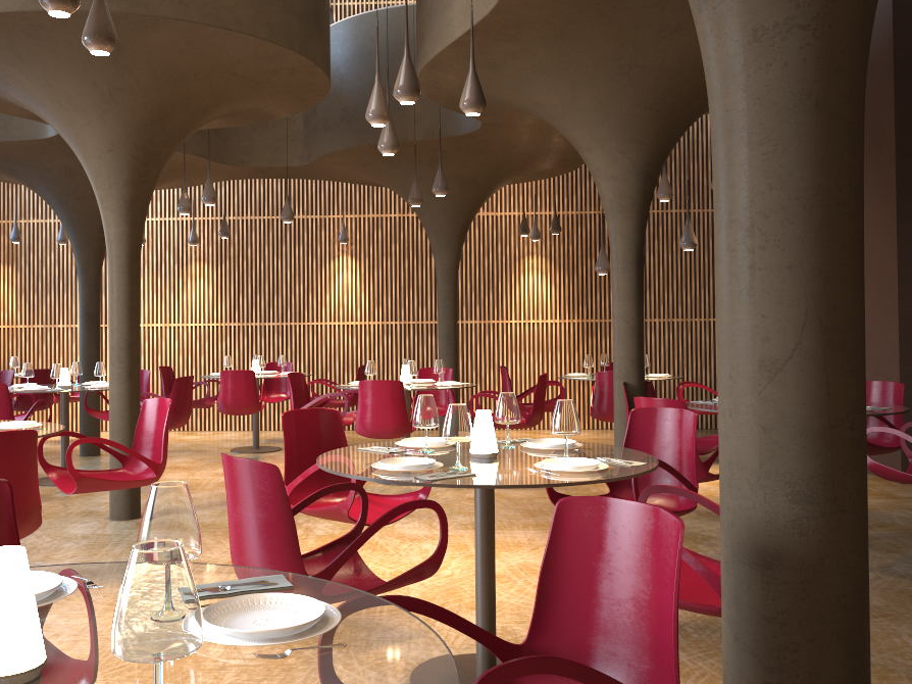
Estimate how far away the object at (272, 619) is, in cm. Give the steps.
Endpoints: (202, 621), (325, 611)
Physical size ≈ 26.4 cm
Size in pixels = sqrt((325 - 202)^2 + (621 - 611)^2) = 123 px
Focal length ≈ 900 px
Depth = focal length * physical size / size in pixels = 900 * 26.4 / 123 = 193.2 cm
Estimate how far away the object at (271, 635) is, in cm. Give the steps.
Endpoints: (202, 626), (339, 611)
Physical size ≈ 29.5 cm
Size in pixels = sqrt((339 - 202)^2 + (626 - 611)^2) = 138 px
Depth = focal length * physical size / size in pixels = 900 * 29.5 / 138 = 192.4 cm
